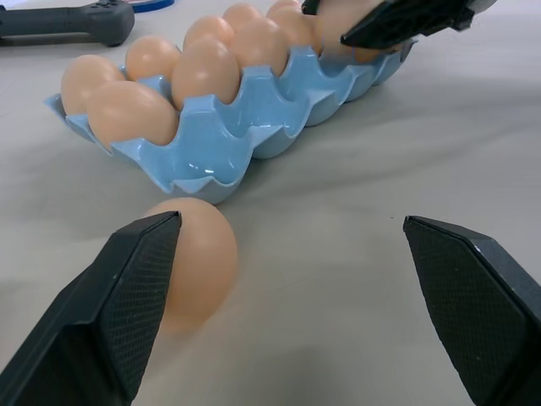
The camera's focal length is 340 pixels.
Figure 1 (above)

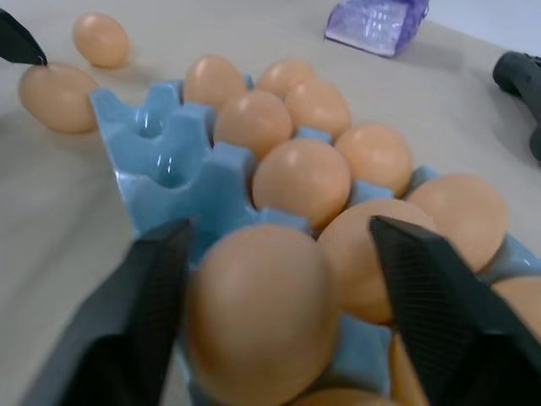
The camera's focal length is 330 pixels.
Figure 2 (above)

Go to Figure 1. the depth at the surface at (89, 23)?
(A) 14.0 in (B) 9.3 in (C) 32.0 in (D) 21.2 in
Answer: (A)
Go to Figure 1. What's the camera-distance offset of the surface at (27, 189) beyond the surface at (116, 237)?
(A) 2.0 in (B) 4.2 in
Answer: (B)
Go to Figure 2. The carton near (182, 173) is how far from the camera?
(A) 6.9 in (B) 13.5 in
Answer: (A)
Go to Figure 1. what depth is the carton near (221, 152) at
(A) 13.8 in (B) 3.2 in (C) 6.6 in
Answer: (C)
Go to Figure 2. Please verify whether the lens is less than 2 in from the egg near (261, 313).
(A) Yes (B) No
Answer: (B)
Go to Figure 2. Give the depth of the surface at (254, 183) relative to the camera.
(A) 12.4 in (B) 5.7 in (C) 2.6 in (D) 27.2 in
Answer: (B)
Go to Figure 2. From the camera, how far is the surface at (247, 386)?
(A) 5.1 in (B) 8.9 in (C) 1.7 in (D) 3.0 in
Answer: (D)
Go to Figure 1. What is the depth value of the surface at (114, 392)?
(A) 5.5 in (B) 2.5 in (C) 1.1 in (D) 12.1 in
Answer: (B)
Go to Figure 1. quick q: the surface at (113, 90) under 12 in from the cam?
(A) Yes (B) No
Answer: (A)
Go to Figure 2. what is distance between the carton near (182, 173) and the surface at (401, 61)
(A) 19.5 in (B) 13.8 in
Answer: (B)
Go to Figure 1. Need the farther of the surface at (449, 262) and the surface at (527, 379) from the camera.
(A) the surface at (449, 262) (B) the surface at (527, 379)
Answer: (A)
